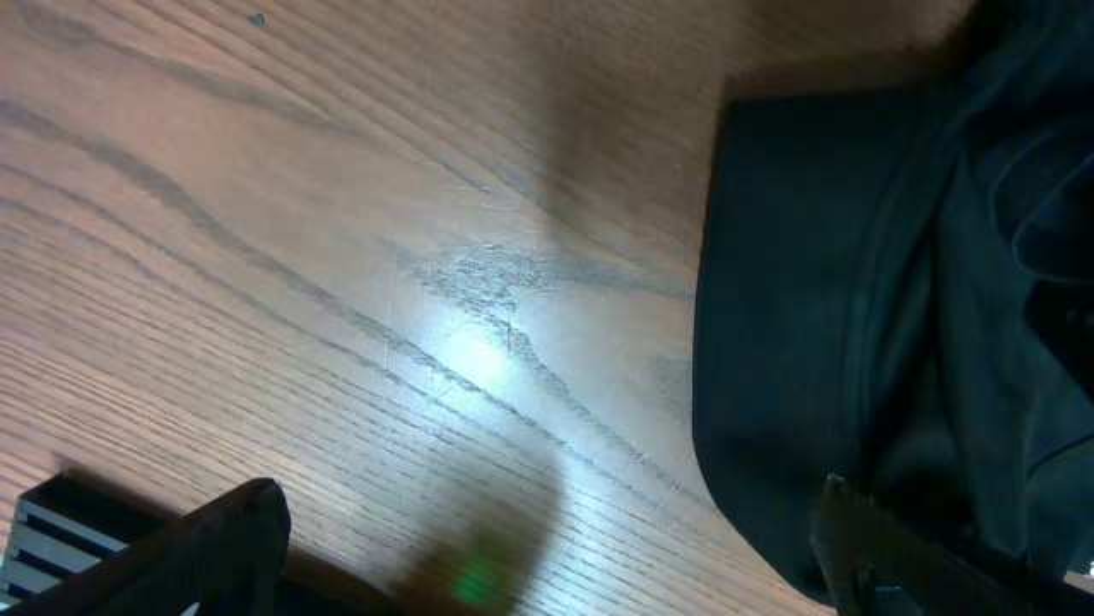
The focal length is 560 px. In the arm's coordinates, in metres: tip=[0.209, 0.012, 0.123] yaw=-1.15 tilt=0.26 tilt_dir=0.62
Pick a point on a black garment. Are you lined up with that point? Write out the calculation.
Black garment: at (901, 197)
Going straight down, the gripper lands at: (567, 325)
Offset right in the image: about 0.125 m
Offset up in the image: about 0.054 m
Image right, in the arm's axes = (cos(yaw), sin(yaw)) = (cos(-1.15), sin(-1.15)) = (0.408, -0.913)
Image up, in the arm's axes = (-sin(yaw), cos(yaw)) = (0.913, 0.408)
Move = offset right * image right + offset up * image up = 0.125 * (0.408, -0.913) + 0.054 * (0.913, 0.408) = (0.100, -0.092) m
New position = tip + move = (0.209, 0.012) + (0.100, -0.092) = (0.309, -0.080) m
Length of the move = sqrt(0.100^2 + (-0.092)^2) = 0.136 m
Lined up (within 0.02 m)? 0.136 >= 0.02, so no
